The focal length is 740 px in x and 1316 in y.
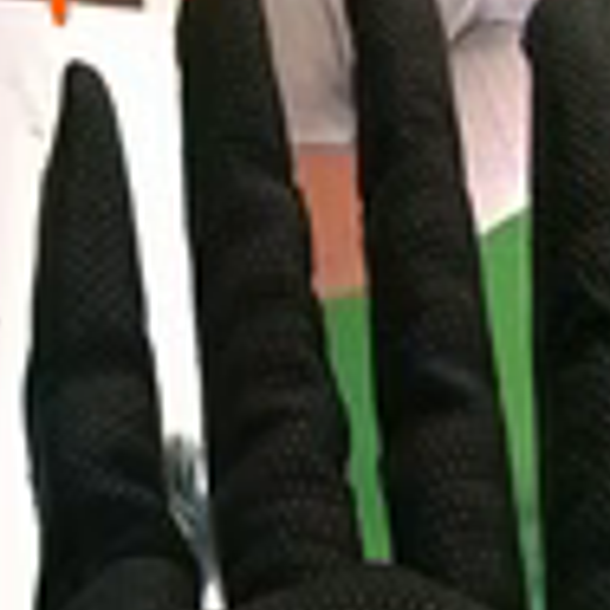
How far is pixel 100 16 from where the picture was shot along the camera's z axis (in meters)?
0.267

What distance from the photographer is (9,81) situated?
21.3 cm

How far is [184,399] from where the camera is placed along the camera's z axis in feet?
1.052

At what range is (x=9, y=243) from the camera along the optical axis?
209mm

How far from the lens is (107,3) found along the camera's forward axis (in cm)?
27.2
